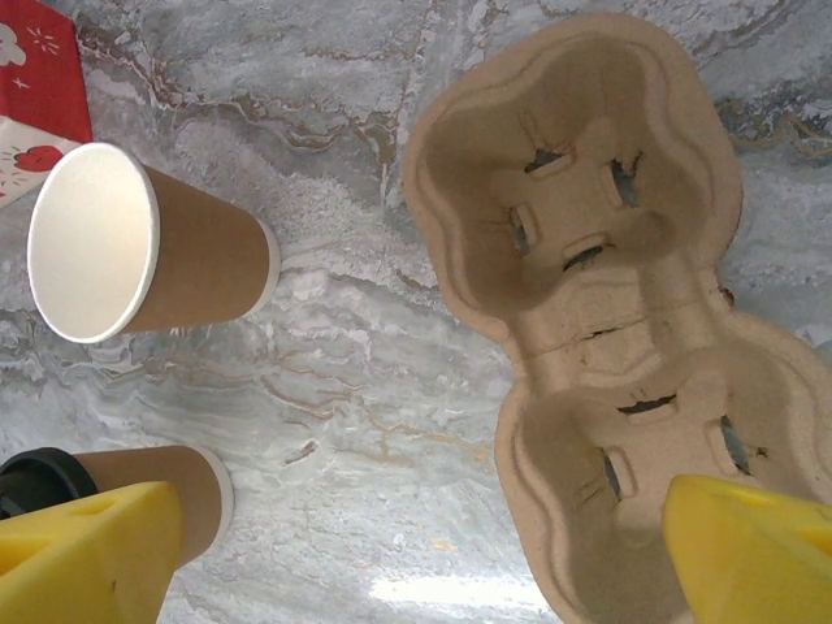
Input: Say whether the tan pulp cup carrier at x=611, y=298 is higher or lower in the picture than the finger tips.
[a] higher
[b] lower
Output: a
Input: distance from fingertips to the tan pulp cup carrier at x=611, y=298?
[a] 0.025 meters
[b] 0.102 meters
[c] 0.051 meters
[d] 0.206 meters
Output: b
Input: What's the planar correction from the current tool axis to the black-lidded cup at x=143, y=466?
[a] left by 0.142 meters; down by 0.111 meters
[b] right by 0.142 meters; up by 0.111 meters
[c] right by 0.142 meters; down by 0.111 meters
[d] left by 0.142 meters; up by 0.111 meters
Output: a
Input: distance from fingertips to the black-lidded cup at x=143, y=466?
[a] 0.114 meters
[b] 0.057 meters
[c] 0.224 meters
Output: c
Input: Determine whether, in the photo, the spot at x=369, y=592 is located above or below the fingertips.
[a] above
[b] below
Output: b
